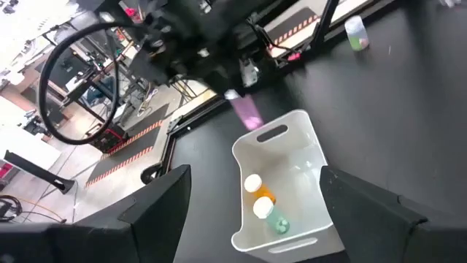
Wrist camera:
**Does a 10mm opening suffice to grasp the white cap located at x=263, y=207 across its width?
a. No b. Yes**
a

